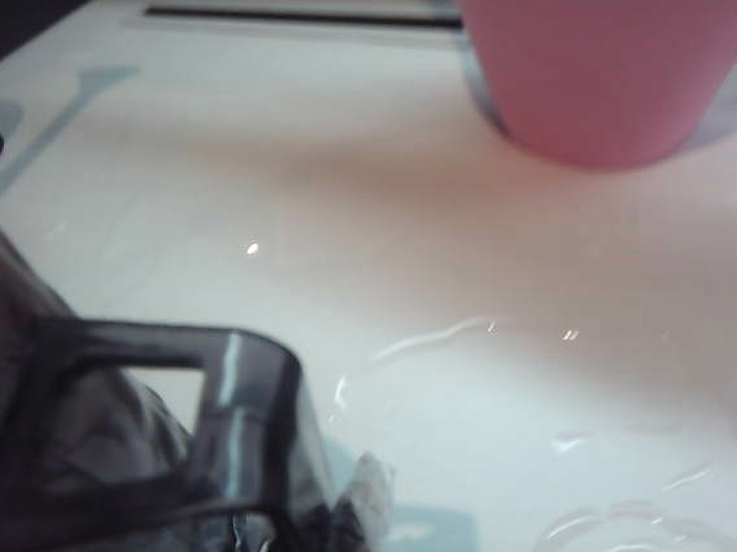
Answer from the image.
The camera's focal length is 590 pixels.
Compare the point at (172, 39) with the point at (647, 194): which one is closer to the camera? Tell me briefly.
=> Should be the point at (647, 194).
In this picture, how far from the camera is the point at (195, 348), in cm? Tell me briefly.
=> The camera is 6.3 cm from the point at (195, 348).
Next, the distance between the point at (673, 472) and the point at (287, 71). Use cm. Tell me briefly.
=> About 30.7 cm, straight-line.
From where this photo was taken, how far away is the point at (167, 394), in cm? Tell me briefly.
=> Its depth is about 22.4 cm.
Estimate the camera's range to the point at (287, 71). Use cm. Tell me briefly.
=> The depth is 36.8 cm.
